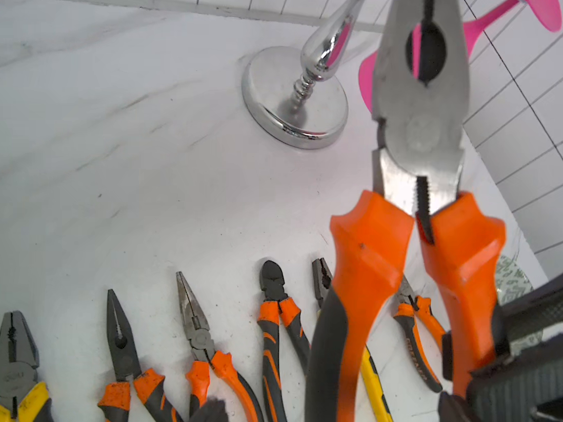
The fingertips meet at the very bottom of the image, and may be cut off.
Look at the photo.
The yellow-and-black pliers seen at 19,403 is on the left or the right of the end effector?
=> left
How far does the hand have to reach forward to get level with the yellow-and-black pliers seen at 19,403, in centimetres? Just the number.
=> 9.2
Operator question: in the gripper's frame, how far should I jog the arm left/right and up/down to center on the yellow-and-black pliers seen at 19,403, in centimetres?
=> left: 20.6 / down: 12.2
